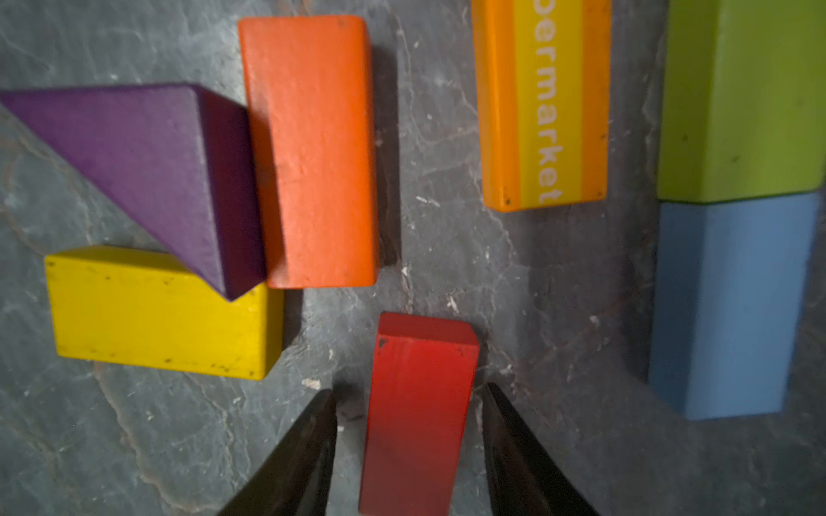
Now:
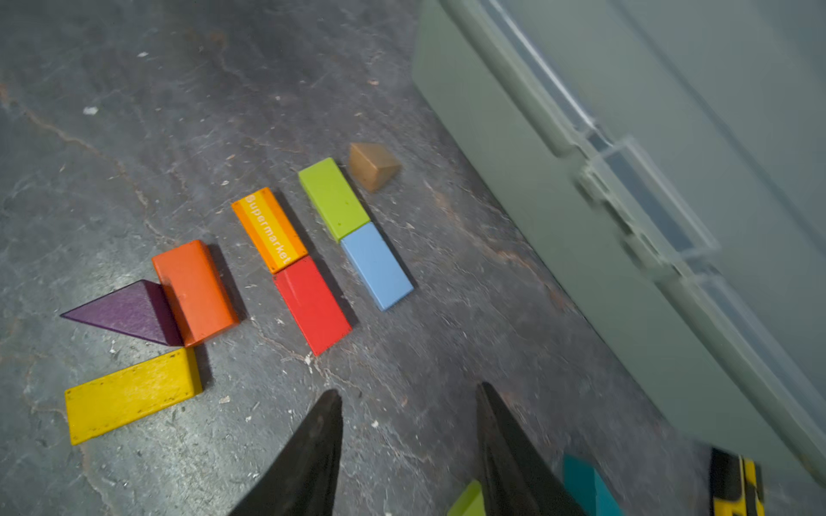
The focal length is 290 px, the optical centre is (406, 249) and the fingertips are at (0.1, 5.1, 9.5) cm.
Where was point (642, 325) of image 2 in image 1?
out of view
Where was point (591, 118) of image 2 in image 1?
out of view
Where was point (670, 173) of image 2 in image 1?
out of view
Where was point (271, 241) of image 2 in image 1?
[539, 119]
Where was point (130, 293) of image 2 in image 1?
[165, 113]
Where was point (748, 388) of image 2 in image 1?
out of view
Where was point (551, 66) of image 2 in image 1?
out of view
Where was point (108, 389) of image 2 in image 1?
[119, 295]
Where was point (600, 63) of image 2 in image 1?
out of view
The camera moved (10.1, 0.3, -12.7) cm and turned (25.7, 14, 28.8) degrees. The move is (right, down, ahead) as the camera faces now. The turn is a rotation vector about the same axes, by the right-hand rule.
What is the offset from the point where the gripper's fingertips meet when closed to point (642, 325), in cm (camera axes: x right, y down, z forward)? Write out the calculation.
In image 1: out of view, so can't triangulate
Estimated depth ~ 21.4 cm
Right of the camera ~ 17.5 cm
Down from the camera ~ 5.2 cm
From the fingertips = (right, down, depth) - fingertips = (17.5, 5.2, 21.4) - (0.1, 5.1, 9.5) = (17.4, 0.1, 11.9) cm
Is that point where the fingertips would close? no
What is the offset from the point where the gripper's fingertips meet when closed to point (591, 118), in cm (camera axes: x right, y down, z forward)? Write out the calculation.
In image 1: out of view, so can't triangulate
Estimated depth ~ 18.1 cm
Right of the camera ~ 11.6 cm
Down from the camera ~ -7.7 cm
From the fingertips = (right, down, depth) - fingertips = (11.6, -7.7, 18.1) - (0.1, 5.1, 9.5) = (11.5, -12.8, 8.6) cm
Is that point where the fingertips would close? no
